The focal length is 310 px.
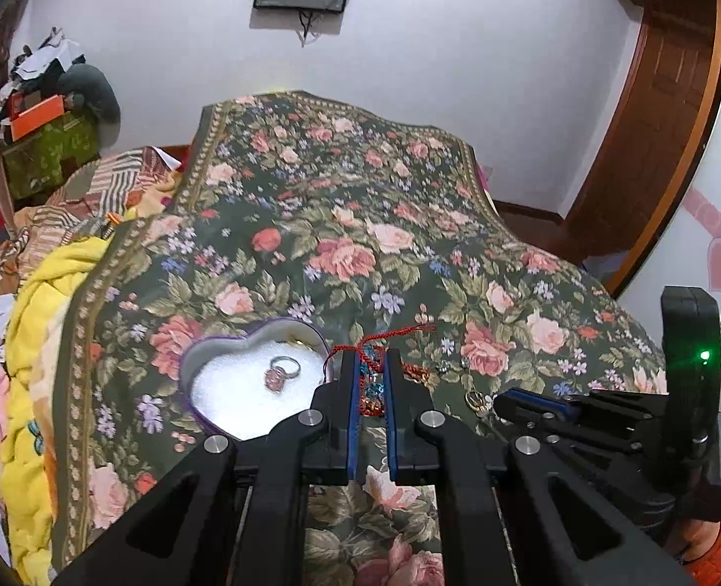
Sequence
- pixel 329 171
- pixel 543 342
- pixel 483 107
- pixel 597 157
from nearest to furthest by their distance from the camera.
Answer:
pixel 543 342 → pixel 329 171 → pixel 483 107 → pixel 597 157

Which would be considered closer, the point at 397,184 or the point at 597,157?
the point at 397,184

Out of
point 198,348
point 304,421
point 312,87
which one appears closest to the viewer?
point 304,421

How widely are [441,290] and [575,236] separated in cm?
216.7

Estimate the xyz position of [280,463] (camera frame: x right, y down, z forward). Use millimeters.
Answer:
(-19, 40, 62)

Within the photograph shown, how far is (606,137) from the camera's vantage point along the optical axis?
1364 mm

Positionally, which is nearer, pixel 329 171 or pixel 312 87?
pixel 329 171

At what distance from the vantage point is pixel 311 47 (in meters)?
1.035

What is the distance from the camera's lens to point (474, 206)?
28.01 inches

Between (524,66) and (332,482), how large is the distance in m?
1.926

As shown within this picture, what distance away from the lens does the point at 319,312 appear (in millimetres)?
255

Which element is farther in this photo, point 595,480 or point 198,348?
point 198,348

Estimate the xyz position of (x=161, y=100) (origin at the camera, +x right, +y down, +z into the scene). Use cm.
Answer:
(-97.2, -90.8, 102.3)

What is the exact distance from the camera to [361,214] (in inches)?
13.58

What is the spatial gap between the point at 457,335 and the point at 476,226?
1.405 feet

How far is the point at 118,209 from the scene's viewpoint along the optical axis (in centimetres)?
61.3

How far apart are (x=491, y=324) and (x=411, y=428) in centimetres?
23.8

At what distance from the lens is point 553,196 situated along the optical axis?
6.221 ft

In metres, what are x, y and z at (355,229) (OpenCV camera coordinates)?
(-0.005, -0.067, 0.320)

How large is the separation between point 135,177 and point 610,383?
1103 millimetres

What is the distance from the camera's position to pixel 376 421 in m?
0.202

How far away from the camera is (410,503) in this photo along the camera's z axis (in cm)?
15.5

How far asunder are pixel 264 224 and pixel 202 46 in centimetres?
134.6
